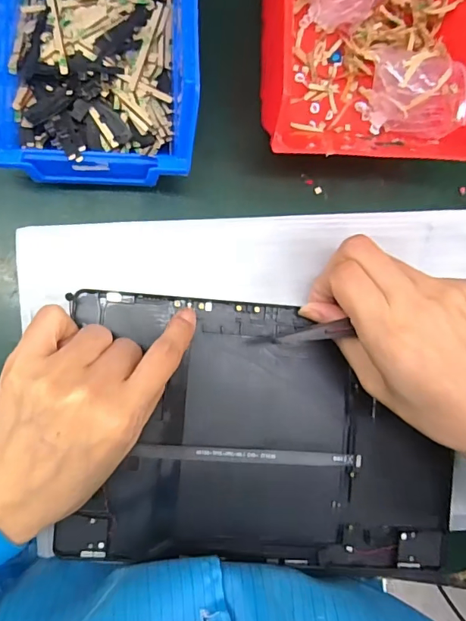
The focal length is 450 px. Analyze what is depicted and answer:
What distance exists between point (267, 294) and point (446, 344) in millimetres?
98

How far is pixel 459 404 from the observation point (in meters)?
0.228

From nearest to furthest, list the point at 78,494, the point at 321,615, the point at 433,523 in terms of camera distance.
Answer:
the point at 78,494 → the point at 321,615 → the point at 433,523

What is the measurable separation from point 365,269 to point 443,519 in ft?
0.553

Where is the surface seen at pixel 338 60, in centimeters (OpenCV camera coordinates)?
(6.3, -15.4, 29.5)

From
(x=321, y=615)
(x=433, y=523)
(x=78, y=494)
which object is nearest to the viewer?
(x=78, y=494)

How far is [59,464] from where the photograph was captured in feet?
0.636

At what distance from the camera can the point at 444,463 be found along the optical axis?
29.0cm

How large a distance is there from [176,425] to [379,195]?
0.193 meters

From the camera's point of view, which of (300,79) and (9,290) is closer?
(9,290)

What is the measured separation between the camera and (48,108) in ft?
0.768

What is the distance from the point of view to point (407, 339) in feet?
0.732

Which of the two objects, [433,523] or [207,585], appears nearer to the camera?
[207,585]

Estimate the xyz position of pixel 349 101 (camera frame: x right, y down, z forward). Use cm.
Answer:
(7.0, -12.9, 29.5)

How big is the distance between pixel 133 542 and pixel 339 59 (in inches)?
12.53

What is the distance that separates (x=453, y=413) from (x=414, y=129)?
0.177m

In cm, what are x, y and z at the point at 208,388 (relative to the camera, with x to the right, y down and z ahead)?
(-1.6, 4.7, 27.3)

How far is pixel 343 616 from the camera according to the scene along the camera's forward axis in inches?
9.70

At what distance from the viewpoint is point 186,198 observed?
0.915ft

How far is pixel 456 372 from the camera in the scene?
22.8 centimetres

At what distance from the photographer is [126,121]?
24.6 centimetres

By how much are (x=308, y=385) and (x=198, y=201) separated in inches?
5.23

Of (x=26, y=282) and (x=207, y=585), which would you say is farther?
(x=26, y=282)
